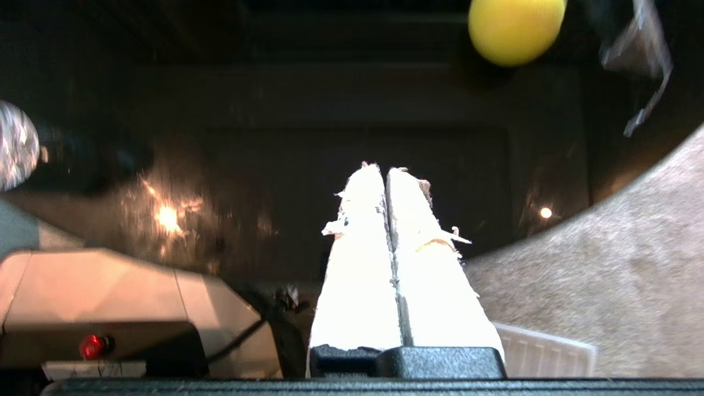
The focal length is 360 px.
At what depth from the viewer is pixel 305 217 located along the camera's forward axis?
0.925ft

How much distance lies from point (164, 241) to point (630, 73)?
1.356 ft

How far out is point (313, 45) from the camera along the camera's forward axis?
0.303m

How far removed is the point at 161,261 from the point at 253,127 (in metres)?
0.129

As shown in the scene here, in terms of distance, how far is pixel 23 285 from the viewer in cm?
44.4

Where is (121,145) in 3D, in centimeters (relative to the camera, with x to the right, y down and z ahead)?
(-19.0, -4.6, 29.1)

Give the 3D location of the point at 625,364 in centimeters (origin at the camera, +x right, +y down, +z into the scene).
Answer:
(53.5, 32.0, 68.1)

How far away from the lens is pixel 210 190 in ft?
0.938

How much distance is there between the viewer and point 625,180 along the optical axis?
0.945ft

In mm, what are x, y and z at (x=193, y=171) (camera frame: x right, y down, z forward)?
(-129, -24, 288)

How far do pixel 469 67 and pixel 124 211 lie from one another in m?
0.307

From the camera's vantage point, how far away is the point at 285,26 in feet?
1.000

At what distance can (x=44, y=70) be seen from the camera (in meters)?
0.295

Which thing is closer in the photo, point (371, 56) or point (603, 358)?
point (371, 56)

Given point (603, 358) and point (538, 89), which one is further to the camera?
point (603, 358)

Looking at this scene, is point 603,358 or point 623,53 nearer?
point 623,53

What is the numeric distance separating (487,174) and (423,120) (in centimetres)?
6.8

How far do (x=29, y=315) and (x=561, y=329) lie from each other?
2.830 feet

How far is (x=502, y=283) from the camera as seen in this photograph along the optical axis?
0.702 metres

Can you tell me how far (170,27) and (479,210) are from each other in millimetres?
304

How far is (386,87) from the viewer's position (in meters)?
0.298
